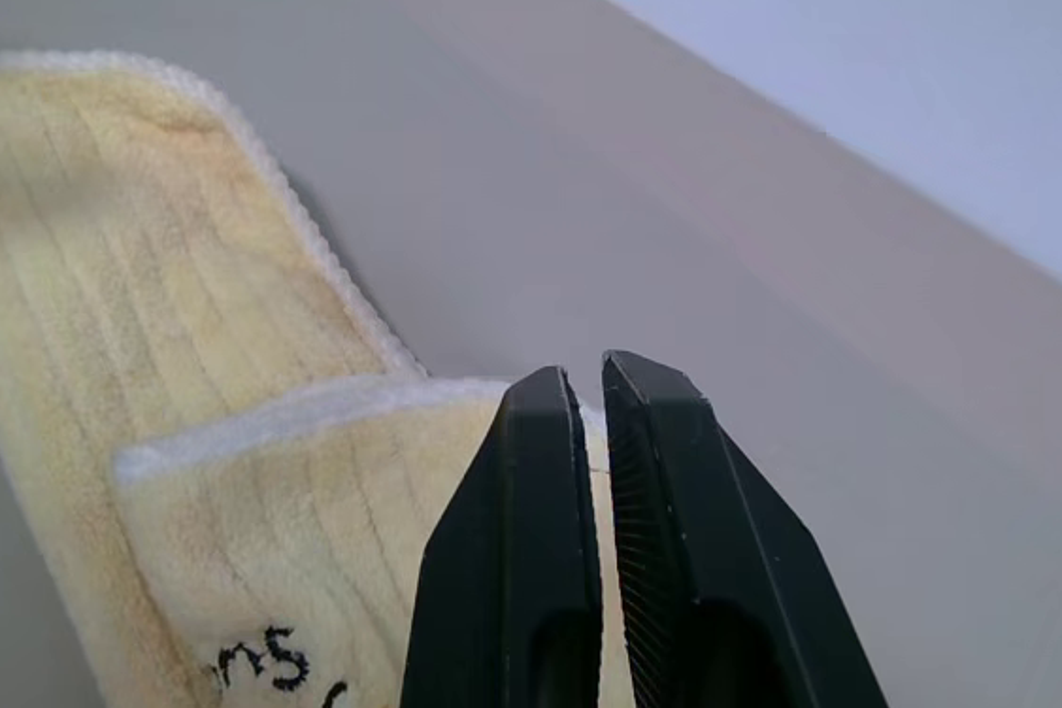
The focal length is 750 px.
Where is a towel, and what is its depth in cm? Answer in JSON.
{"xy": [236, 459], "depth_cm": 17.7}
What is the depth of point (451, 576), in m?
0.064
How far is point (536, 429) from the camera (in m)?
0.076
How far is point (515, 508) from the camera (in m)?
0.068
